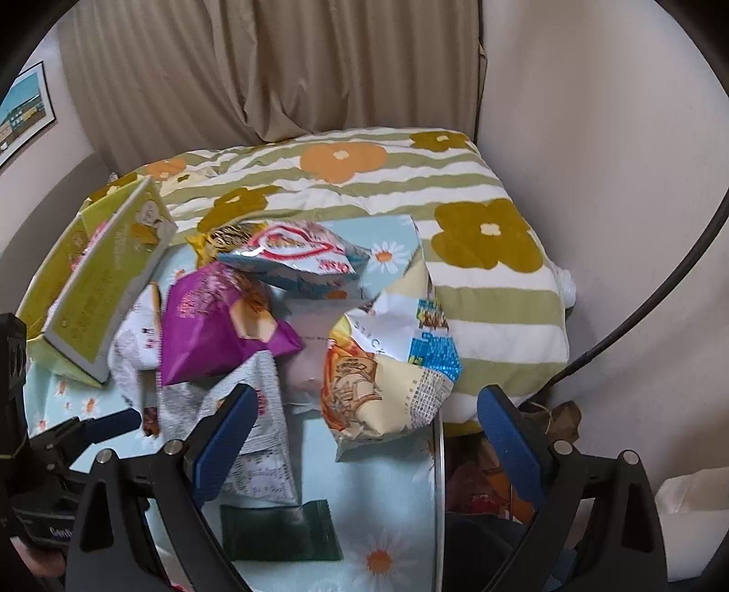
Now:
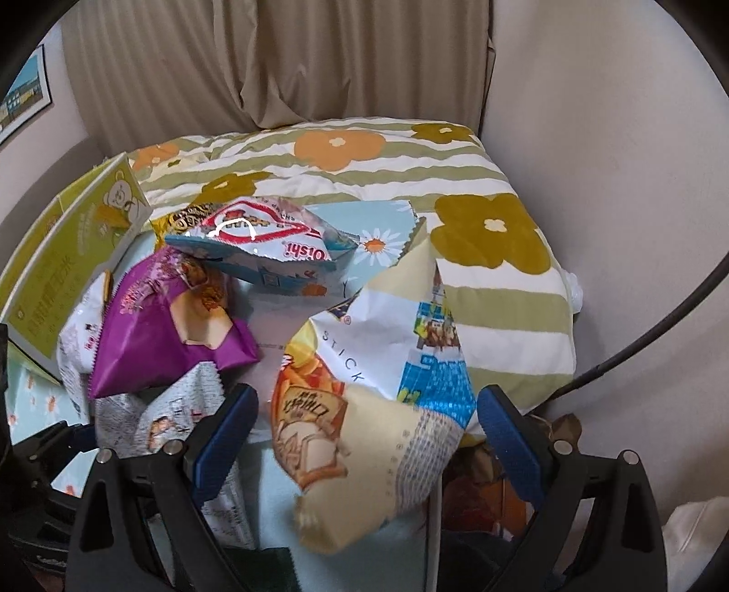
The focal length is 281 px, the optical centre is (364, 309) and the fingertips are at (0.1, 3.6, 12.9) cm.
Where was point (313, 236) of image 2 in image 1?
[338, 253]
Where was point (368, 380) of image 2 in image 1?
[387, 353]
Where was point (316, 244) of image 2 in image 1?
[342, 259]
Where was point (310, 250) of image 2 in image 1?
[338, 264]
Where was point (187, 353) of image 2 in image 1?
[244, 346]
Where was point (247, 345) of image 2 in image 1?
[291, 338]
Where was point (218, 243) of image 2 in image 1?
[264, 260]
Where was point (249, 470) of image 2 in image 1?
[294, 436]
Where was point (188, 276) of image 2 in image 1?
[240, 286]
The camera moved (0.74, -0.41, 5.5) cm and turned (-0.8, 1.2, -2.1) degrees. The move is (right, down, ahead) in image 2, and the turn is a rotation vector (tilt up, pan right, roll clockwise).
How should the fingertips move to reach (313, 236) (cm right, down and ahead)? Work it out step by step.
Match in image 1: (338, 253)
Lens distortion: too large to triangulate
Depth ≈ 16.4 cm
Right of the camera ≈ -3.1 cm
Down from the camera ≈ -4.5 cm
Offset = (right, down, depth) − fingertips = (-3.1, -4.5, 16.4) − (0.1, 3.6, 12.9) = (-3.2, -8.1, 3.5) cm
Between the fingers? no
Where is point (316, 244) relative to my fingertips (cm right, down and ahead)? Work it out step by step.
Match in image 1: (342, 259)
Lens distortion: small
With the camera's turn undone = (342, 259) rotated by (0.8, -1.2, 2.1) degrees = (338, 254)
Shift in x = 338 − 316 = 22 px
Pixels from centre = 338 − 364 = -26 px
Depth = (focal length × move right − pixels from centre × move ahead) / shift = (281 × 0.74 − (-26) × 5.5) / 22 = (207.94 − (-143)) / 22 = 350.94 / 22 = 16.0 cm
Right of the camera = (x − centre x) × depth / focal length = (316 − 364) × 16.0 / 281 = -2.7 cm
Down from the camera = (y − centre y) × depth / focal length = (244 − 309) × 16.0 / 281 = -3.7 cm
Offset = (right, down, depth) − fingertips = (-2.7, -3.7, 16.0) − (0.1, 3.6, 12.9) = (-2.8, -7.3, 3.1) cm
Between the fingers? no
